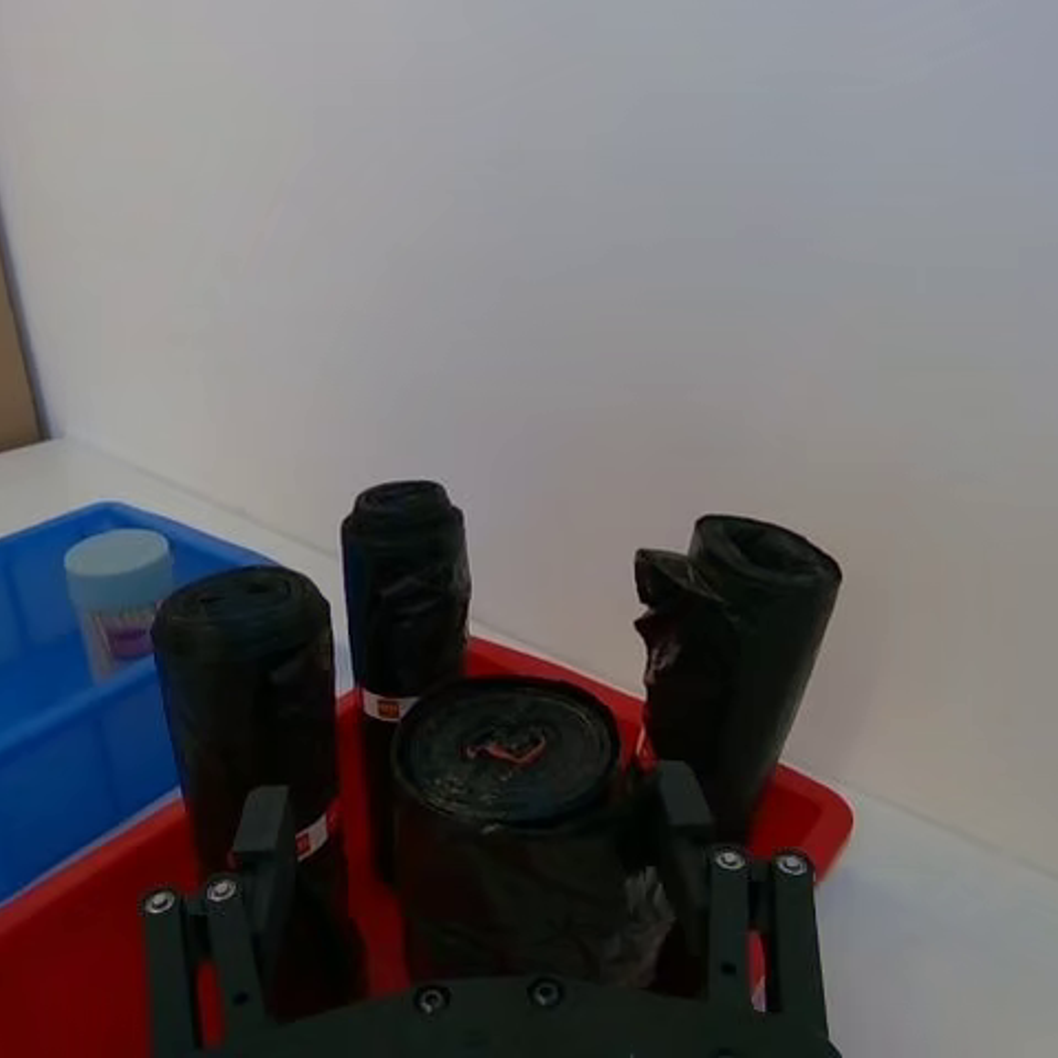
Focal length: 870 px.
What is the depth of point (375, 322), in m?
0.506
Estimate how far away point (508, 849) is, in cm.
15.6
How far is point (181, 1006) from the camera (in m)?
0.122
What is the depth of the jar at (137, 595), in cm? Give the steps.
True size ≈ 4.9 cm
Opposite edges: (76, 613), (177, 584)
Size in pixels = √((177 − 76)² + (613 − 584)²) = 105 px
Distance = focal length × true size / size in pixels = 870 × 4.9 / 105 = 40.6 cm
